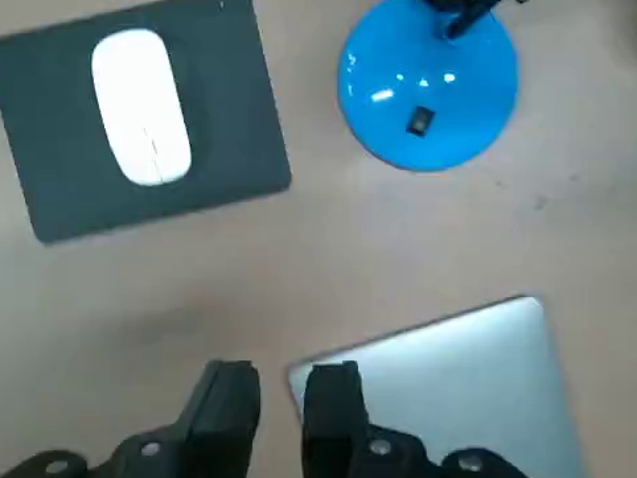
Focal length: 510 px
[INFO] the surface at 64,425 depth from viewpoint: 0.415 meters.
[INFO] pixel of the small dark switch: 418,120
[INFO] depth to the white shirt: Not in frame.
